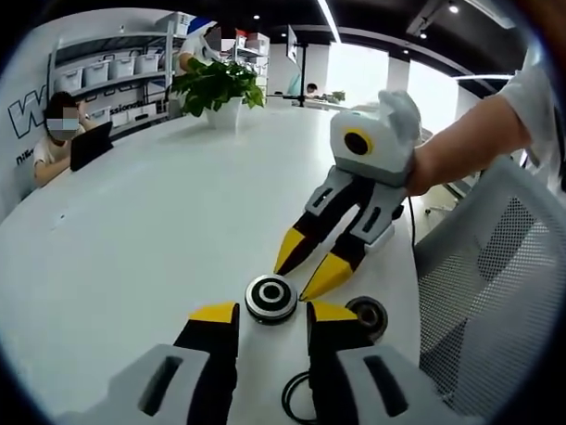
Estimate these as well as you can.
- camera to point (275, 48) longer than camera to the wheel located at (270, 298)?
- yes
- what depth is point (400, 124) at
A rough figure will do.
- approx. 13cm
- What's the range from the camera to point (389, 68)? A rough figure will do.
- approx. 348cm
